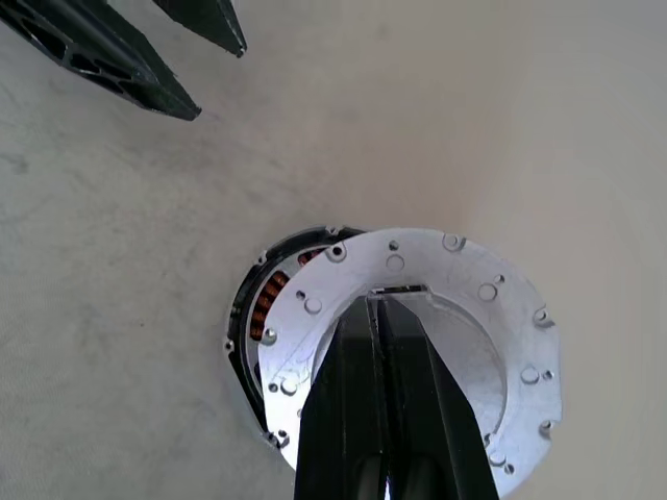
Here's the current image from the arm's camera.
Input: Which is at a greater distance from the camera, the spot at <53, 383> or the lid at pixel <469, 311>?
Output: Checking the spot at <53, 383> against the lid at pixel <469, 311>, the farther from the camera turns out to be the spot at <53, 383>.
Input: I'm trying to figure out how much farther back the housing at pixel <261, 302> is than the spot at <551, 378>. Any idea? A rough figure will do.
Output: The depth of the housing at pixel <261, 302> exceeds that of the spot at <551, 378> by 45mm.
Input: Does the spot at <129, 360> lie beyond 110mm of the camera?
Output: yes
Input: Given 90mm, is the spot at <133, 203> nearer the camera than that?
Output: no
Input: What's the distance to the spot at <458, 319> from the camera position? A rough figure will do.
Output: The estimated depth of the spot at <458, 319> from the camera is 104mm.
Input: Could you tell me how far apart the spot at <129, 360> and the lid at pixel <469, 311> really are? A rough figure will do.
Output: From the spot at <129, 360> to the lid at pixel <469, 311> it is 119mm.
